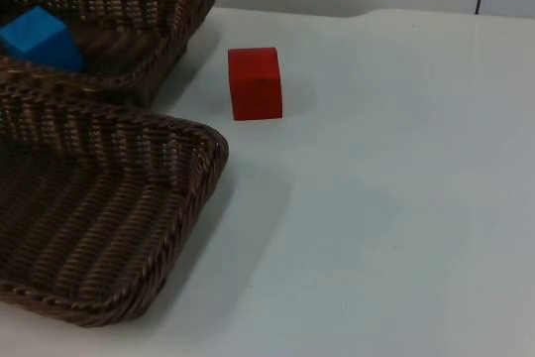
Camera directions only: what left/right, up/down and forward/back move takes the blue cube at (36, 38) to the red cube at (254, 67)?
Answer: Right 203 millimetres / down 27 millimetres / forward 0 millimetres
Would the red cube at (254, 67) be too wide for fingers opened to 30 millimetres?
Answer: Yes
